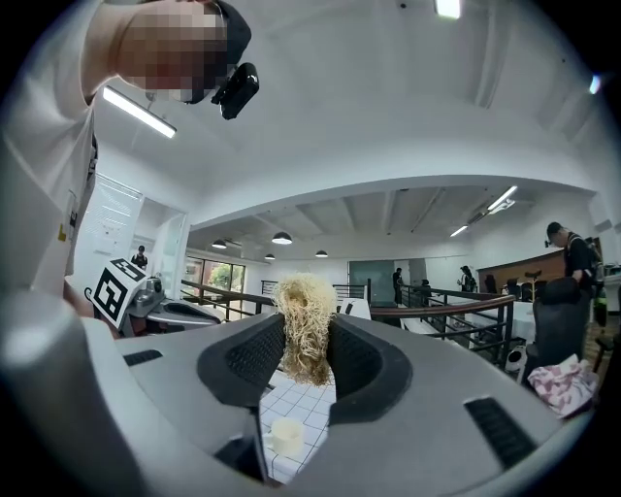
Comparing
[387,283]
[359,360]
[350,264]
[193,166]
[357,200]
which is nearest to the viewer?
[359,360]

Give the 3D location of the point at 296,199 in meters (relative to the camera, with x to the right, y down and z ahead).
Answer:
(-0.126, -0.487, 1.598)

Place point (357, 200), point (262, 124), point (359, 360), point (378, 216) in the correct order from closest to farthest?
point (359, 360)
point (262, 124)
point (357, 200)
point (378, 216)

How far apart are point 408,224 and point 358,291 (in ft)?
10.070

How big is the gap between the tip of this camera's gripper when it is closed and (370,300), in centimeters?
586.7

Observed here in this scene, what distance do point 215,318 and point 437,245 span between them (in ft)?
21.043

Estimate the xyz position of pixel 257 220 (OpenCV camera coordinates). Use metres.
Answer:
(-1.612, -0.717, 4.566)

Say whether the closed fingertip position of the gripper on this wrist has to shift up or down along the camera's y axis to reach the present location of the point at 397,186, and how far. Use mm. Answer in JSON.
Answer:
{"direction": "up", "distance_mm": 601}

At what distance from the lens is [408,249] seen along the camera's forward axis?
479.0 cm

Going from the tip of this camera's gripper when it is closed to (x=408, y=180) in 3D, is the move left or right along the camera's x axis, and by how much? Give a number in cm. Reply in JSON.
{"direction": "right", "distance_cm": 93.4}

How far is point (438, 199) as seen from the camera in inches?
117.95

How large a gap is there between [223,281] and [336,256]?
468.6 cm

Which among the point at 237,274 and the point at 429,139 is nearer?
the point at 429,139

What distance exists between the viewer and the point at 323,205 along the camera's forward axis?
4152mm

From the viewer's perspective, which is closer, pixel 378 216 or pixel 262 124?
pixel 262 124

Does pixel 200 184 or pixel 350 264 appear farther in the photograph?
pixel 350 264

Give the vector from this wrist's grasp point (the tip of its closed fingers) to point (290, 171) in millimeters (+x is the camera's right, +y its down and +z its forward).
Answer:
(-199, -917, 1554)

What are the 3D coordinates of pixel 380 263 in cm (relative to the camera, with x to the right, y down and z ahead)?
(284.8, 79.7, 534.7)

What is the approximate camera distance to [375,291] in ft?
17.152

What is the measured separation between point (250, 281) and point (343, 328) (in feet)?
23.769

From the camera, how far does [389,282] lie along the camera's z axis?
5048mm

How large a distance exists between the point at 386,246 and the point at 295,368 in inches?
233.06

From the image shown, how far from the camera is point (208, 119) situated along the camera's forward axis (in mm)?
1659

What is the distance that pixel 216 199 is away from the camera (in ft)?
7.188

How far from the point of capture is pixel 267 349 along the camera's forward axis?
0.073m

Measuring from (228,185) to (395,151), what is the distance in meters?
2.360

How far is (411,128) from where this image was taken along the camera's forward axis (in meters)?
1.176
